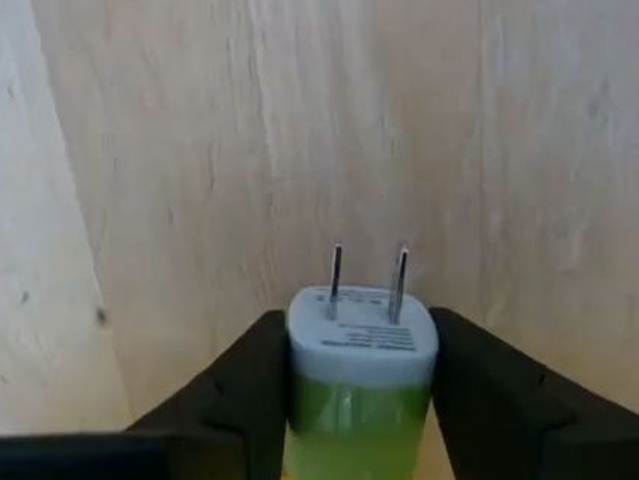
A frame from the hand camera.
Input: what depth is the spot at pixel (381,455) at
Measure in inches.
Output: roughly 3.6 in
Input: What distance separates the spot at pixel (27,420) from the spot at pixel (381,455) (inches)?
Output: roughly 4.2 in
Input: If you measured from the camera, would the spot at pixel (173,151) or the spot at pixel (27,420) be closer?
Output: the spot at pixel (173,151)
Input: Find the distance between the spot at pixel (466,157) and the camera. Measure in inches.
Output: roughly 4.2 in
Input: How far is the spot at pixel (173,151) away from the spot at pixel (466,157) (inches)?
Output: roughly 2.6 in
